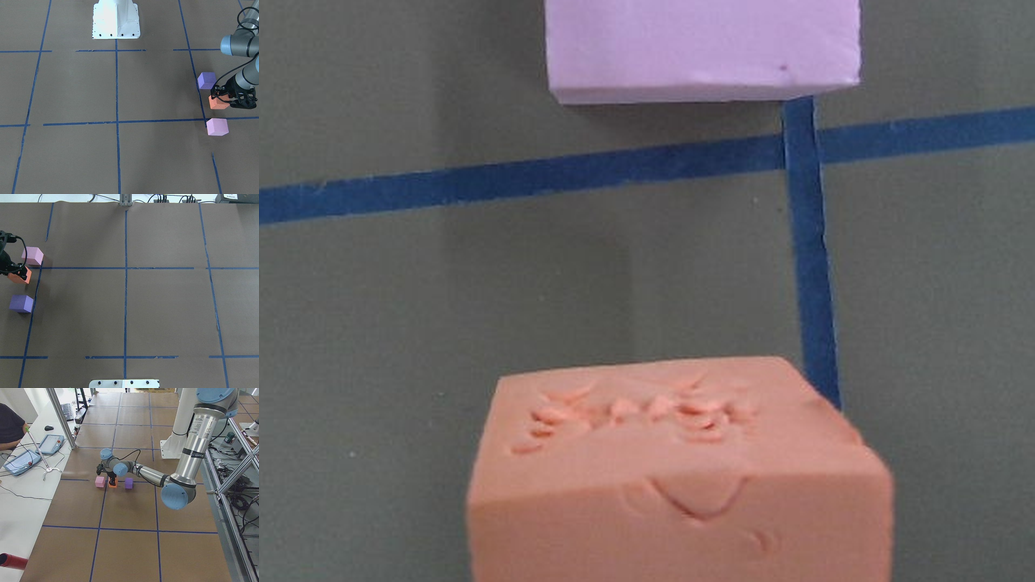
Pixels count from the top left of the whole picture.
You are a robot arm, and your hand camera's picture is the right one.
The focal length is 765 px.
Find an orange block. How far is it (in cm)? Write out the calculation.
Location: (680, 479)
Edges: (473, 473), (887, 473)
Size in the image = 887 - 473 = 414 px
Physical size ≈ 6.2 cm
Distance from the camera = focal length × physical size / size in the image = 765 × 6.2 / 414 = 11.5 cm
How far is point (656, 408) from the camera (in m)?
0.134
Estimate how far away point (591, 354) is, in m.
0.213
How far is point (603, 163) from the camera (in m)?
0.209
